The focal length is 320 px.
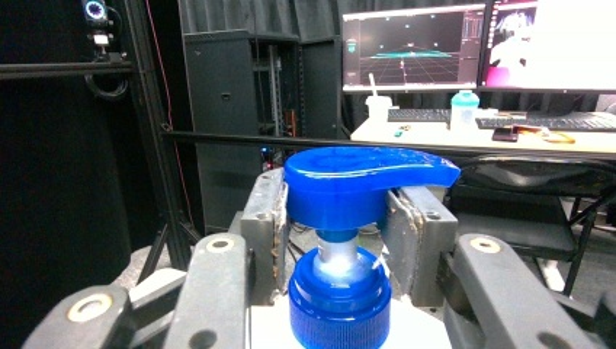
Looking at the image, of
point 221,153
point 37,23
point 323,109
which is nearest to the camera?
point 37,23

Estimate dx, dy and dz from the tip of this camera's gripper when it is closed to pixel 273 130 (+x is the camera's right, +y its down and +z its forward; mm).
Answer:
(-231, -298, 1989)

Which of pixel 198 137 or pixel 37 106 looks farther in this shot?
pixel 198 137

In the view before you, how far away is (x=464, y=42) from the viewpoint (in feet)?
4.404

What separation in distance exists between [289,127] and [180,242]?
0.982 meters

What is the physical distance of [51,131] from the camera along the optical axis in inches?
43.06

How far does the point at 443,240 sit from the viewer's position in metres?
0.074

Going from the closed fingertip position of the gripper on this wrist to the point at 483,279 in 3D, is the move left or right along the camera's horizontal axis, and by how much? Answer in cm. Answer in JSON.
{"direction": "right", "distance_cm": 2.4}

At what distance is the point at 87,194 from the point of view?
1268 mm

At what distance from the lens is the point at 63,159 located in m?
1.151

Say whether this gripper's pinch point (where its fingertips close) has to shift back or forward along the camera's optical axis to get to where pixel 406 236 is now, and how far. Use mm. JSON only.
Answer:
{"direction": "back", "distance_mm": 33}

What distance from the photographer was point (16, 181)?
1.017 m

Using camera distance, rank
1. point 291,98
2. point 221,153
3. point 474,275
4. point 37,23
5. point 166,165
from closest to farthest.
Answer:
1. point 474,275
2. point 37,23
3. point 166,165
4. point 221,153
5. point 291,98

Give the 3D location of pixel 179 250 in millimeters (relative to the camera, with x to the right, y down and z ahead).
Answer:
(-643, 386, 1584)

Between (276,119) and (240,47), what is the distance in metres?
0.721

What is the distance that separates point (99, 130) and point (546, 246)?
170.1cm

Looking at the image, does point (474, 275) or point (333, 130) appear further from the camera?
point (333, 130)

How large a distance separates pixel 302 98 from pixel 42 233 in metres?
1.431

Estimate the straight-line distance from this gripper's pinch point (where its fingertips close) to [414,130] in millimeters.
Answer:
1203

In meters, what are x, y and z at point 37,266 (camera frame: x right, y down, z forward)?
(-0.963, 0.330, 1.116)

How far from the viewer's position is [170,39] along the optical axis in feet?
4.200

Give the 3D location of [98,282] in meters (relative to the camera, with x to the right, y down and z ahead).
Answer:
(-0.918, 0.477, 1.375)

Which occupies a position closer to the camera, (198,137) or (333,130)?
(198,137)

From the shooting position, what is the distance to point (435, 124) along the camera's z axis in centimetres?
131.0

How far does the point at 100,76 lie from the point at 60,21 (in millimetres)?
207

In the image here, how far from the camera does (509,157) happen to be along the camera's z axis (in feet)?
2.821

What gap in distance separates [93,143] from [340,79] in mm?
1104
